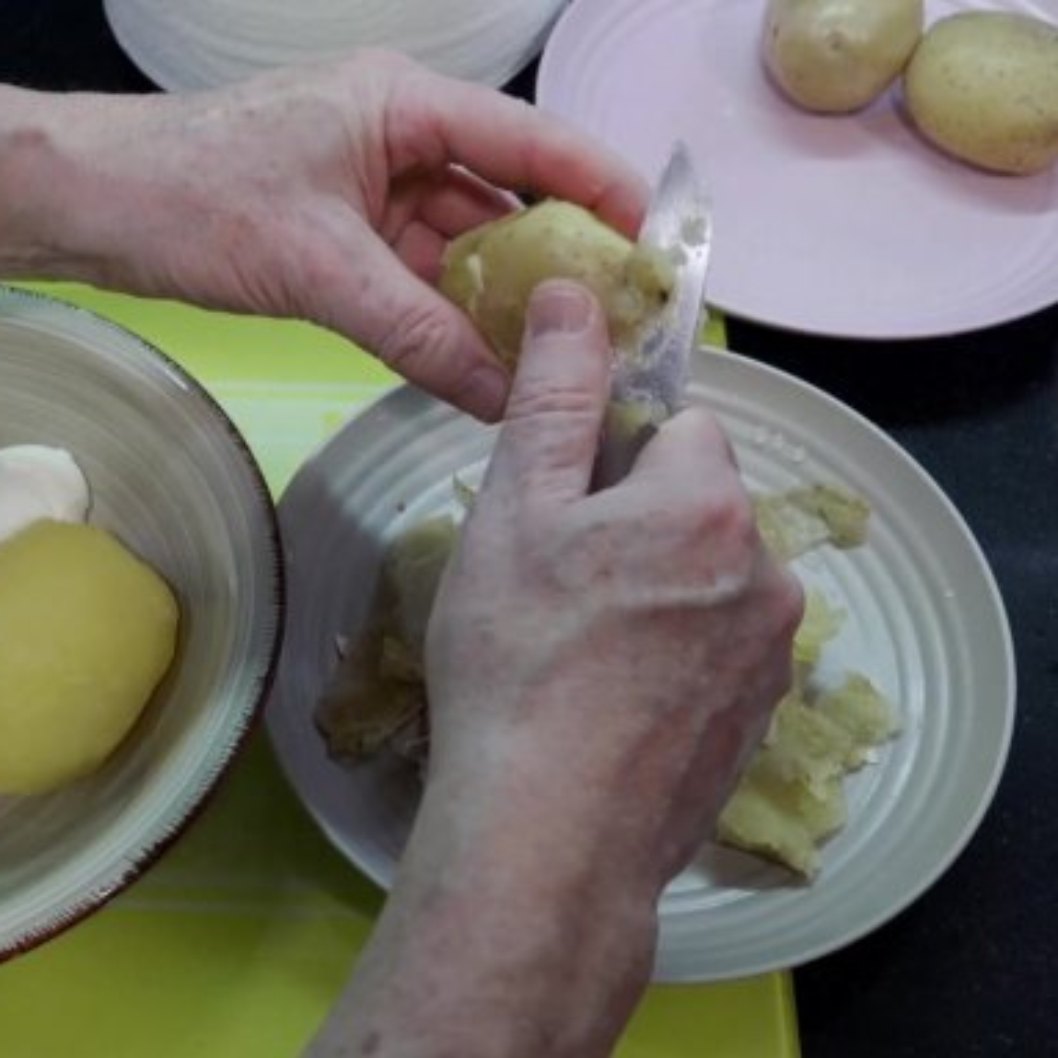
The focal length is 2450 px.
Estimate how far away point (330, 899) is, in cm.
71.5
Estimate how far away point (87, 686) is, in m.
0.675
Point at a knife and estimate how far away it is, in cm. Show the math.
Position in the image: (672, 324)
Endpoints: (617, 482), (689, 153)
Size in the image = √((689 - 617)² + (482 - 153)²) = 337 px
Real size ≈ 9.0 cm
Distance = focal length · real size / size in the image = 2450 · 9.0 / 337 = 65.4 cm
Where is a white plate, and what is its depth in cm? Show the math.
Position in the image: (885, 636)
Endpoints: (288, 564), (1006, 730)
Size in the image = √((1006 - 288)² + (730 - 564)²) = 737 px
Real size ≈ 22.0 cm
Distance = focal length · real size / size in the image = 2450 · 22.0 / 737 = 73.1 cm
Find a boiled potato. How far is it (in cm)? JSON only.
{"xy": [42, 658], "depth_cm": 67.4}
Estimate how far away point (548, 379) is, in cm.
61.3
